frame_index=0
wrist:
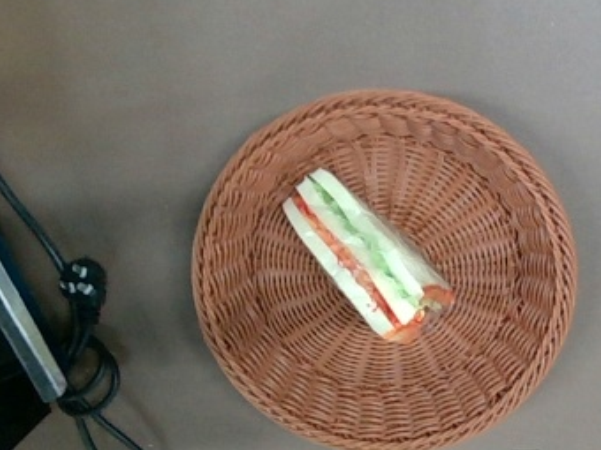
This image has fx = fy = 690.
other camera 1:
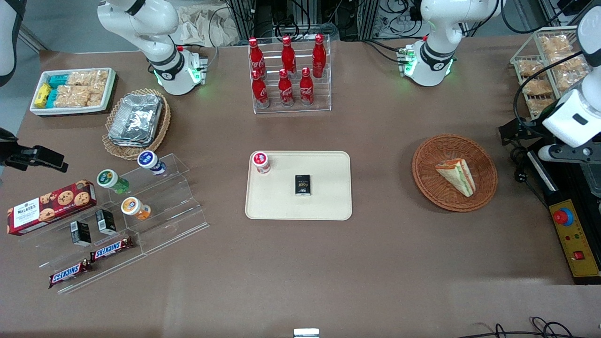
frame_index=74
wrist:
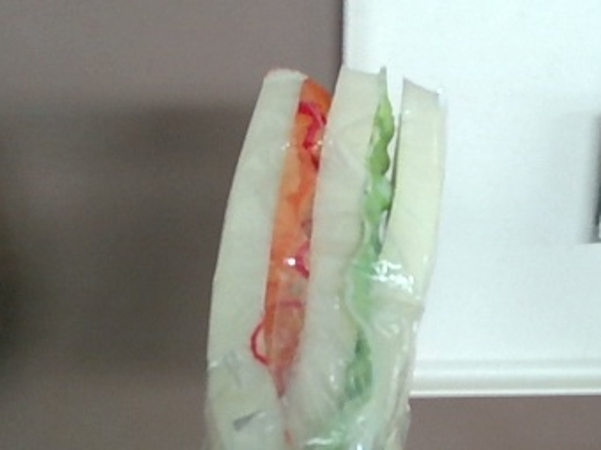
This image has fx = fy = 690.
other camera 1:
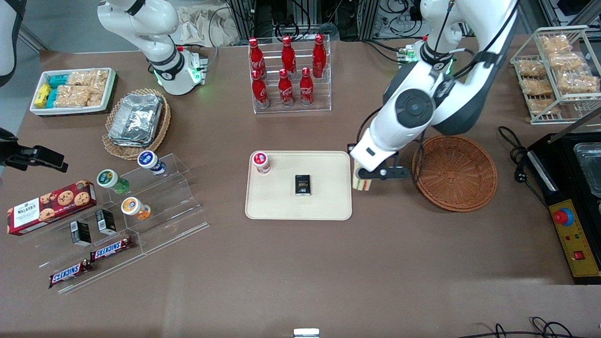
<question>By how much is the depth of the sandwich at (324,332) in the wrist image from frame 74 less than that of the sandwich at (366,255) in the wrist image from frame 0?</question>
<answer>35.5 centimeters.</answer>
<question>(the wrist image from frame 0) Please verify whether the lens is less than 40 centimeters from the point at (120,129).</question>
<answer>No.</answer>
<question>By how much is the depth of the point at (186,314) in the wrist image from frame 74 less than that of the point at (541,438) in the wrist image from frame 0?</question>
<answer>17.9 centimeters.</answer>
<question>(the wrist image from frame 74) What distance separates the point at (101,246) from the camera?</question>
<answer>40.0 centimeters.</answer>
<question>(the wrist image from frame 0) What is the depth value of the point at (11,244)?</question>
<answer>62.3 centimeters.</answer>
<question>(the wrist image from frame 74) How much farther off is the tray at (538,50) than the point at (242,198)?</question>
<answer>19.6 centimeters.</answer>
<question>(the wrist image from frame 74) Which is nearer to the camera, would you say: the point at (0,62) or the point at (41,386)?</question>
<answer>The point at (0,62).</answer>
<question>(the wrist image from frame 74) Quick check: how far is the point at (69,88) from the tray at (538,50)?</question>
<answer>24.4 centimeters.</answer>
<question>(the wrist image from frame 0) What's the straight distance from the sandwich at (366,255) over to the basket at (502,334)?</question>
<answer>15.8 centimeters.</answer>
